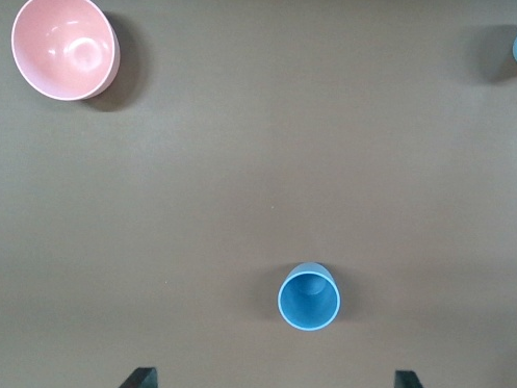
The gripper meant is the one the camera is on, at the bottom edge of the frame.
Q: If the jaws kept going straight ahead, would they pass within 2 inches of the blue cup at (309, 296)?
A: no
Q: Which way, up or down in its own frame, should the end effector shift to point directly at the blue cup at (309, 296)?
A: Down.
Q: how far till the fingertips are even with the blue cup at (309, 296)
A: Roughly 16.9 inches.
